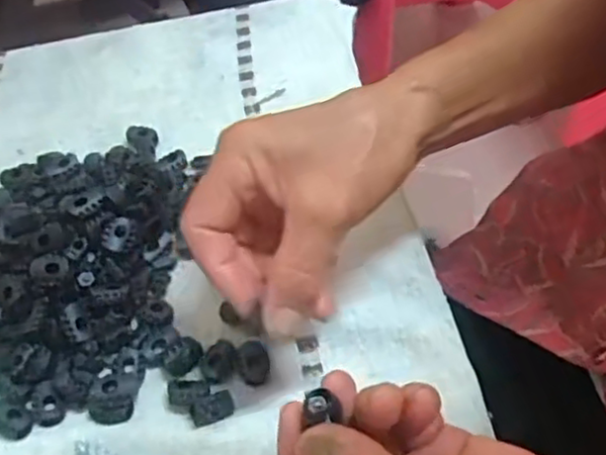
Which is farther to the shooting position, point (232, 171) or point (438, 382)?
point (438, 382)

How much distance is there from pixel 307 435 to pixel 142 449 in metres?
0.119

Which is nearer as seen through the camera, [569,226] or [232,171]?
[232,171]

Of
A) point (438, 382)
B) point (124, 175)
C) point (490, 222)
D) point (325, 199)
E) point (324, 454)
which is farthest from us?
point (490, 222)

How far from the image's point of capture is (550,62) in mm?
352

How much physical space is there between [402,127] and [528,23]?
11.6 cm

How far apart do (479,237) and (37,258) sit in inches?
11.99

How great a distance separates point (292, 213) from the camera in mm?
285

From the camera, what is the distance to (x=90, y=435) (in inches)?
13.55

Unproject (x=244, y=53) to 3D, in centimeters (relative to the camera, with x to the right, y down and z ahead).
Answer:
(-4.6, -13.6, 50.6)

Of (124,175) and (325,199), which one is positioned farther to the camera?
(124,175)

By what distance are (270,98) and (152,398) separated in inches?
8.88

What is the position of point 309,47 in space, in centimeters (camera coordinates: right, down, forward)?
(0.5, -14.2, 51.3)

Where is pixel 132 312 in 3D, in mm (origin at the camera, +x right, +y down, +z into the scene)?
(-94, 46, 369)

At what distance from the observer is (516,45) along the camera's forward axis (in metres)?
0.342

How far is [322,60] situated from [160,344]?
253mm

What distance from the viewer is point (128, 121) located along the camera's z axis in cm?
47.8

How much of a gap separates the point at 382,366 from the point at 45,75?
342mm

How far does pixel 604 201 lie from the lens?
40.0 centimetres

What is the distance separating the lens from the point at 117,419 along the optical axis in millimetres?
346

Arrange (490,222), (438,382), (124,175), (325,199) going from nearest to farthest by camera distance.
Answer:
1. (325,199)
2. (438,382)
3. (124,175)
4. (490,222)

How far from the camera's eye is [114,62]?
513 millimetres

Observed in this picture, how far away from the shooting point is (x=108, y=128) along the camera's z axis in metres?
0.474
